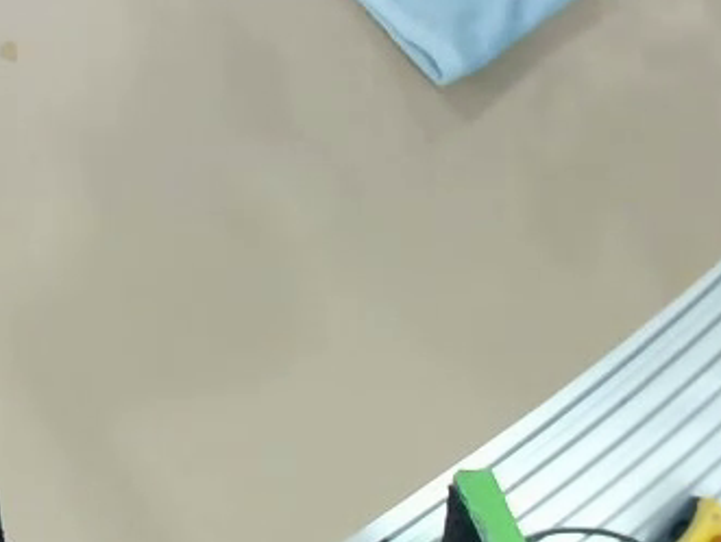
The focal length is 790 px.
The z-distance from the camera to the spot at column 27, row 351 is sixty centimetres.
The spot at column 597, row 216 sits sixty-one centimetres from the camera.
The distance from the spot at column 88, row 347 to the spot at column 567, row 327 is thirty-eight centimetres.
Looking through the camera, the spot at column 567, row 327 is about sixty-one centimetres away.
